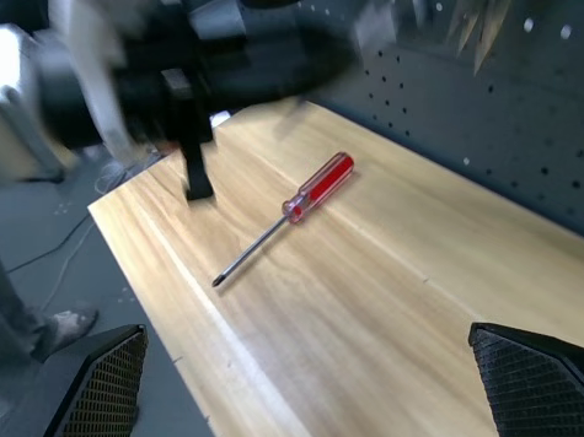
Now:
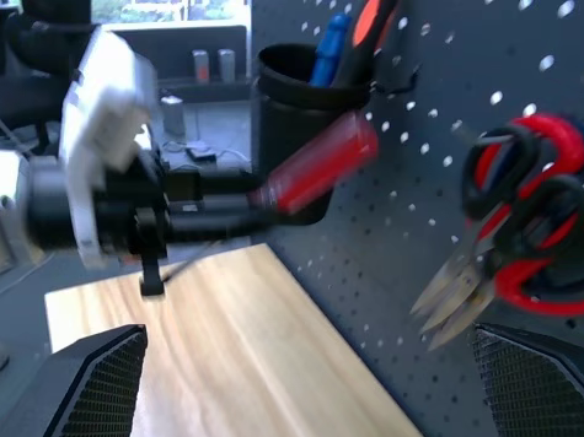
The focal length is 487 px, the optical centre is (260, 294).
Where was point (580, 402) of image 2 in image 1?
on the gripper
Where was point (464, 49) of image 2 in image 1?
out of view
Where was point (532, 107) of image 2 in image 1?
out of view
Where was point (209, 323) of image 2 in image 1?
[248, 173]
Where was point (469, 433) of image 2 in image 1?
[543, 161]
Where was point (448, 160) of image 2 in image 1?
out of view
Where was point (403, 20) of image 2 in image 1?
out of view
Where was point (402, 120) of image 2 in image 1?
out of view
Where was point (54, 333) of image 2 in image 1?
[108, 233]
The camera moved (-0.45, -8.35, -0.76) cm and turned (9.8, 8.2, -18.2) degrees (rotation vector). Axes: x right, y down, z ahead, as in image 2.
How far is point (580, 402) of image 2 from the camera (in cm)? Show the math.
In image 1: it moves with the camera, so can't triangulate
Depth by eye ≈ 7.0 cm
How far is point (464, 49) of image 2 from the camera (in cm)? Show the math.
In image 1: out of view, so can't triangulate
Depth by eye ≈ 28.1 cm
